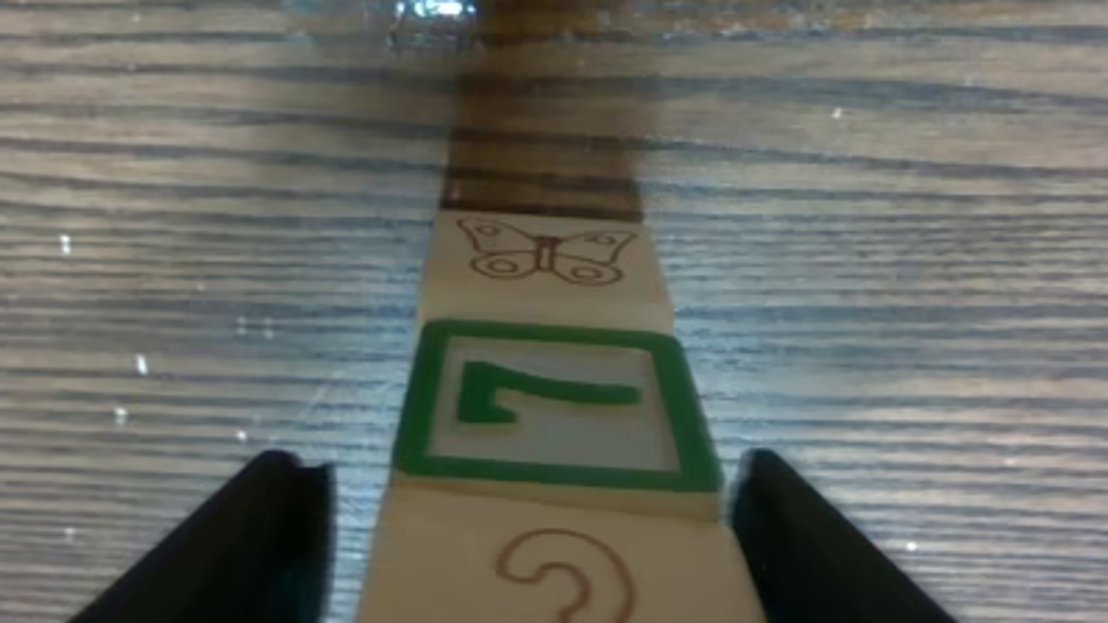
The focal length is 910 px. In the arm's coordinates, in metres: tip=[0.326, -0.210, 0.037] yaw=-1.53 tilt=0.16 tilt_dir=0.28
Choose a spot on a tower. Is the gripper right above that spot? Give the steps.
Tower: at (552, 410)
Where the gripper would land: (504, 314)
Gap right in the picture ≈ 0.006 m
Gap up in the picture ≈ 0.013 m, after correcting for the viewing angle (in raw pixels, the point is below the landing spot)
Picture right, in the arm's axes = (cos(yaw), sin(yaw)) = (cos(-1.53), sin(-1.53)) = (0.041, -0.999)
Picture up, in the arm's axes = (-sin(yaw), cos(yaw)) = (0.999, 0.041)
Move = gap right × picture right + gap up × picture up = 0.006 × (0.041, -0.999) + 0.013 × (0.999, 0.041) = (0.013, -0.005) m
Target = tip + move = (0.326, -0.210) + (0.013, -0.005) = (0.339, -0.215) m
Length of the move = √(0.013² + (-0.005)²) = 0.014 m
Lined up (within 0.02 m)? 0.014 < 0.02, so yes
